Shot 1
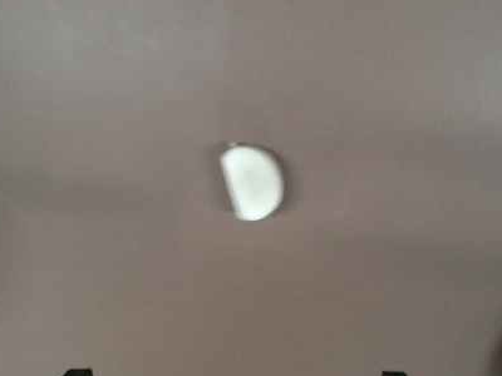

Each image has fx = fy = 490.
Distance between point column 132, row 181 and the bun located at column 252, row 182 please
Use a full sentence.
The Euclidean distance from point column 132, row 181 to the bun located at column 252, row 182 measures 11.9 centimeters.
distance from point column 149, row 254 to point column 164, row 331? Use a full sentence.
Measured point to point, point column 149, row 254 and point column 164, row 331 are 8.1 centimeters apart.
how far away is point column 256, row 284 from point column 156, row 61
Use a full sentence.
The actual distance between point column 156, row 61 and point column 256, row 284 is close to 22.1 centimeters.
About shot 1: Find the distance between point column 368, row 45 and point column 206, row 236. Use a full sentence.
The distance separating point column 368, row 45 and point column 206, row 236 is roughly 22.0 centimeters.
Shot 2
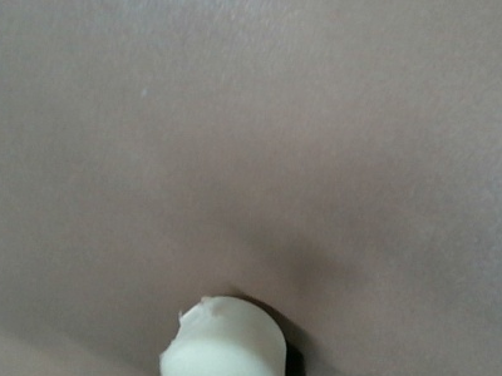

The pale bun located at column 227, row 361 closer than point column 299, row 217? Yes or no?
yes
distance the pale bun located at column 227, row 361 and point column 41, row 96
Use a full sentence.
distance from the pale bun located at column 227, row 361 to point column 41, row 96 is roughly 9.8 centimeters
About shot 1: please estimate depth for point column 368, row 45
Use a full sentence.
Looking through the camera, point column 368, row 45 is about 40.9 centimeters away.
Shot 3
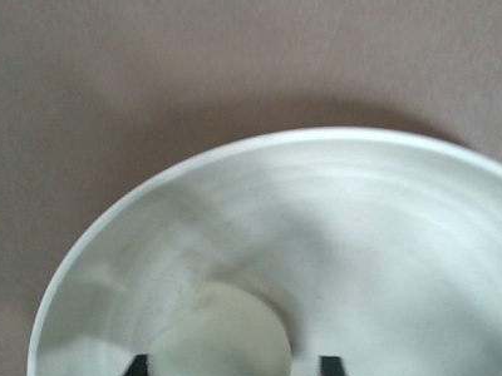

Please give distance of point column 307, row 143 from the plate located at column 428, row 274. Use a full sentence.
Measured point to point, point column 307, row 143 and the plate located at column 428, row 274 are 6.2 centimeters apart.
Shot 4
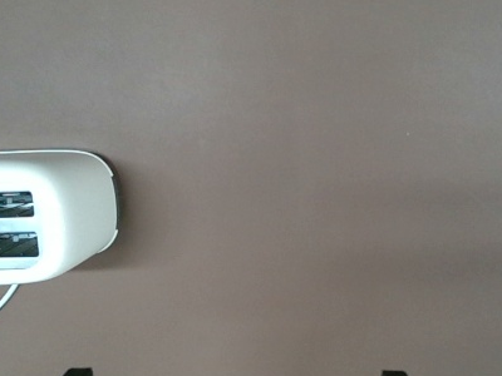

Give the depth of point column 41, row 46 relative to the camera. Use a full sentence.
The distance between the lens and point column 41, row 46 is 63.4 centimeters.
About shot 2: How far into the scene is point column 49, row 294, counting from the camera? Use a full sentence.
From the lens, point column 49, row 294 is about 16.6 centimeters away.
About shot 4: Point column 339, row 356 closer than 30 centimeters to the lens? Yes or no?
no
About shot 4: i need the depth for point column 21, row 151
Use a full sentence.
By my estimate, point column 21, row 151 is 64.6 centimeters from the camera.
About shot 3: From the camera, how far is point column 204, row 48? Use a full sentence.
The z-distance from the camera to point column 204, row 48 is 14.9 centimeters.
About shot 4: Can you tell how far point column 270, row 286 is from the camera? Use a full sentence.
Point column 270, row 286 lies at roughly 65.1 centimeters from the camera.
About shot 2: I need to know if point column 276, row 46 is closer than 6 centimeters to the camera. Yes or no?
no
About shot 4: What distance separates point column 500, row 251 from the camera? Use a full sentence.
The camera is separated from point column 500, row 251 by 62.2 centimeters.
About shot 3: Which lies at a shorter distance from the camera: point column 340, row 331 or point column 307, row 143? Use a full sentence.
The nearer to the camera, of point column 340, row 331 and point column 307, row 143, is point column 307, row 143.
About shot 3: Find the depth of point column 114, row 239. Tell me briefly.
The depth of point column 114, row 239 is 14.9 centimeters.
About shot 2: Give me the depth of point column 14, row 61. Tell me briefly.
Point column 14, row 61 sits 15.2 centimeters from the camera.
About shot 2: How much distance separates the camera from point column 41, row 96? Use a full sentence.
The distance between the camera and point column 41, row 96 comes out to 15.3 centimeters.
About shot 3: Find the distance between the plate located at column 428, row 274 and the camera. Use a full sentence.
From where the picture was taken, the plate located at column 428, row 274 is about 15.8 centimeters away.
